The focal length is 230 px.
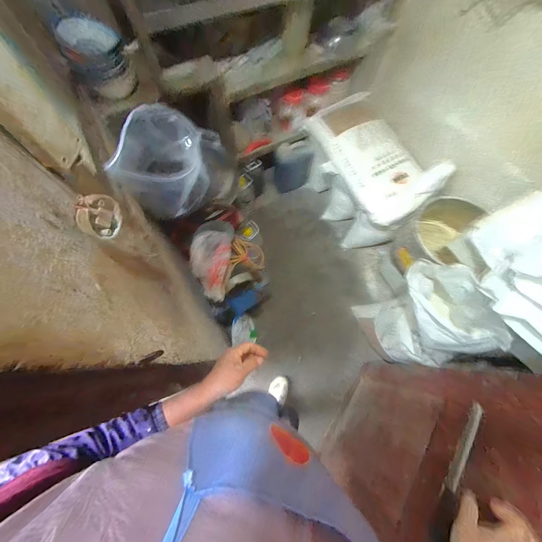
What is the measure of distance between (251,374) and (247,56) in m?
1.526

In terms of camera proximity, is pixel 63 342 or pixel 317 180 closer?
pixel 63 342

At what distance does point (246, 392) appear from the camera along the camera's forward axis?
2.363 feet

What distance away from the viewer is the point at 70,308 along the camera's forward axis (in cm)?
21.3

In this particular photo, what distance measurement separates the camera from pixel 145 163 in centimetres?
64.4

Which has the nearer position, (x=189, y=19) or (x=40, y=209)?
(x=40, y=209)

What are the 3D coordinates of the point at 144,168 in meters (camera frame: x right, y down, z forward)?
(-0.360, -0.293, 0.649)

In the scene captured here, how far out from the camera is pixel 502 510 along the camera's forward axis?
354 mm

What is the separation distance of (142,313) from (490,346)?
105.2 cm

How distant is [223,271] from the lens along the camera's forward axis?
2.660 ft

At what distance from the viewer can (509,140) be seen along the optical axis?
97.3 cm

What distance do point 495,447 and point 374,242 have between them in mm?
1159

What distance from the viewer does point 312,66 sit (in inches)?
42.62

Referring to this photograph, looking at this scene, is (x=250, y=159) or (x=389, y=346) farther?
(x=250, y=159)

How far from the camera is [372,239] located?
1459 millimetres

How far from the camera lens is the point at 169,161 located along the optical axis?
69.8cm

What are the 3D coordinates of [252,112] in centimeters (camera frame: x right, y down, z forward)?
(-9.7, -83.8, 120.3)

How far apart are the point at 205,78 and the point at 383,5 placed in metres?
0.858

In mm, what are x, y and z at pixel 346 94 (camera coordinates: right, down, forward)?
(433, -1013, 1305)

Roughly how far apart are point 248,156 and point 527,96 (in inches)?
48.50

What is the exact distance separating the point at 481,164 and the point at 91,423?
1.589 metres

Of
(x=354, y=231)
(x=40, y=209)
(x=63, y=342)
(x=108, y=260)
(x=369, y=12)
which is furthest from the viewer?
(x=354, y=231)

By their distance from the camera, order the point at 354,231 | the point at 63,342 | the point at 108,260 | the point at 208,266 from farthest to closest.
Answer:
the point at 354,231 > the point at 208,266 > the point at 108,260 > the point at 63,342
